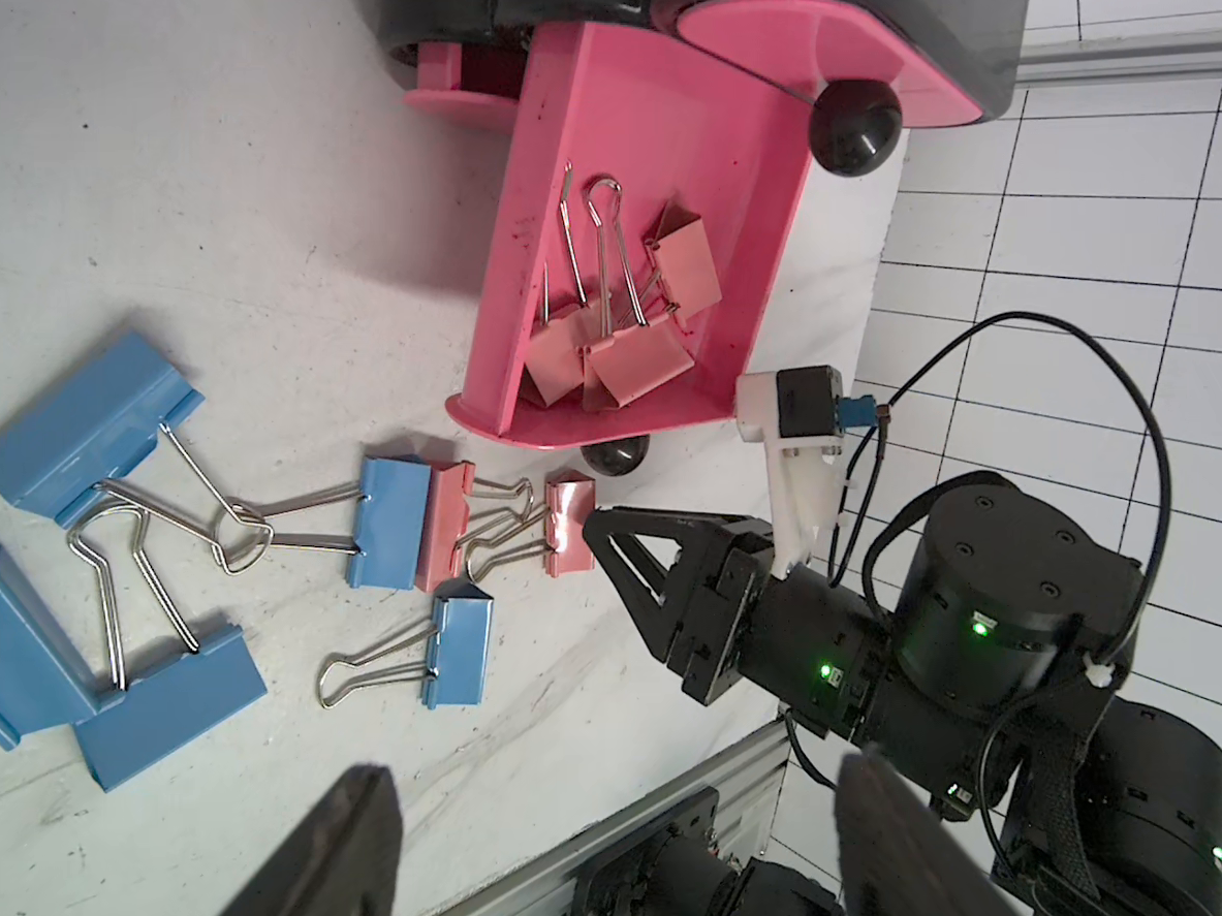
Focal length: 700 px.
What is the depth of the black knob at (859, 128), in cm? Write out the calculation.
Physical size ≈ 2.9 cm
Endpoints: (810, 128), (901, 128)
Apparent size = 901 - 810 = 91 px
Distance = focal length * physical size / apparent size = 700 * 2.9 / 91 = 22.3 cm
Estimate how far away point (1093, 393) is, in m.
0.700
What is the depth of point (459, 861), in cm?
38.9
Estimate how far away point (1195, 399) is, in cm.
64.9
